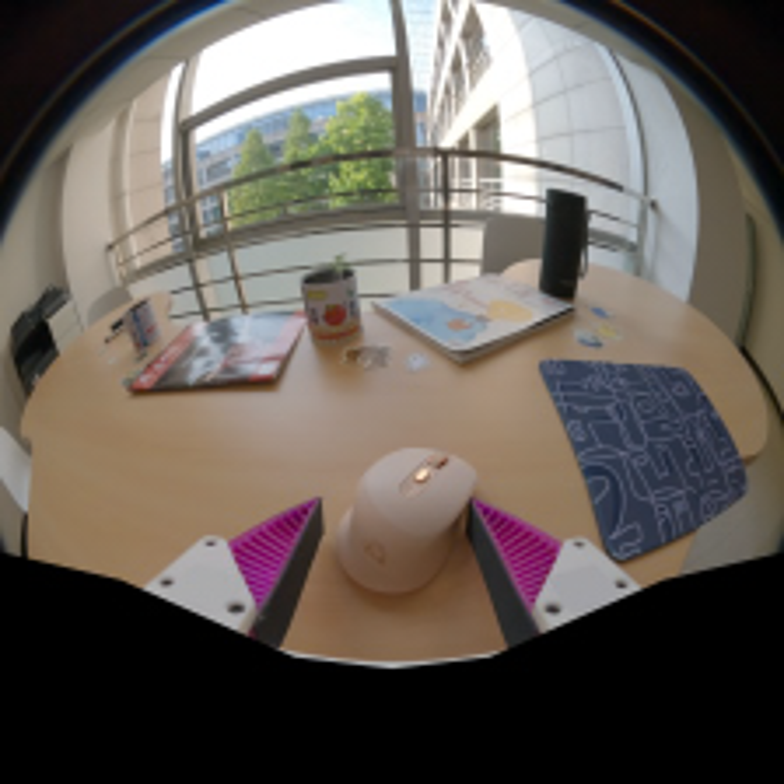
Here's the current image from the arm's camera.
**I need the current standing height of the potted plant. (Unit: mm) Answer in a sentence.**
I'd say 89mm.

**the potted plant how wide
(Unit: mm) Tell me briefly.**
66mm or so.

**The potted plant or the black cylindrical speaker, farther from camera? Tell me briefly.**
The black cylindrical speaker, I'd say.

